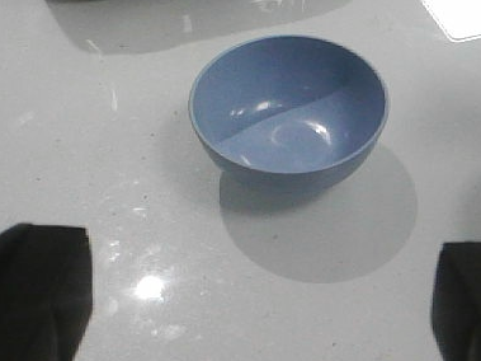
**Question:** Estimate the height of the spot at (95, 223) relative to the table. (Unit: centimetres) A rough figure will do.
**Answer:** Its height is 0cm.

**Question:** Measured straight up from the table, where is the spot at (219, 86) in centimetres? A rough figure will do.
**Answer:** It's 4cm up.

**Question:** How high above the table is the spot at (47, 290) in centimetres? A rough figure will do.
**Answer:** Its height is 26cm.

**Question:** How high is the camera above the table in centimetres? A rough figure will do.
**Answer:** The camera is at 34cm.

